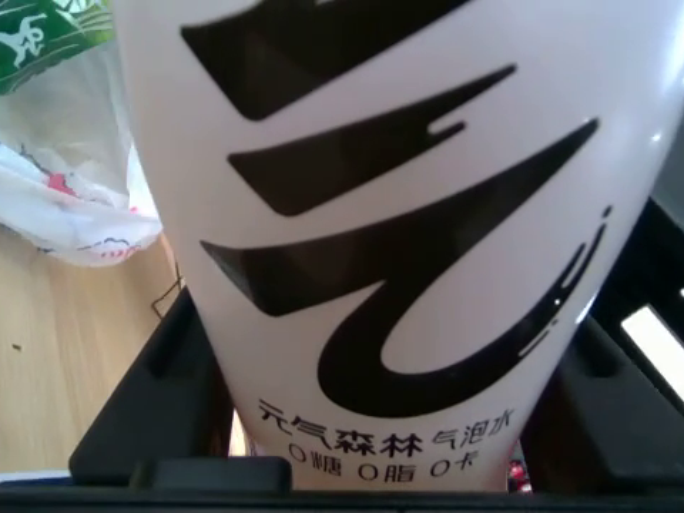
- If I'm looking through this camera, how far away is the can at (x=406, y=214)?
- Roughly 5.0 centimeters.
- Find the depth of point (x=324, y=334).
- Roughly 6.1 centimeters.
- How far from the can at (x=406, y=214) is point (x=516, y=374)?
- Roughly 3.4 centimeters.
- Which object, point (x=486, y=396) or point (x=284, y=61), has more distance to the camera?
- Point (x=486, y=396).
- Estimate the true distance between point (x=284, y=61) and point (x=311, y=334).
- Roughly 3.3 centimeters.
- What is the distance between point (x=324, y=334) and point (x=486, y=396), measured point to point?
- Roughly 2.7 centimeters.
- please estimate depth for point (x=311, y=334)
- Roughly 6.1 centimeters.
- What's nearer the camera in this picture, point (x=133, y=241) or point (x=516, y=374)?
- Point (x=516, y=374).
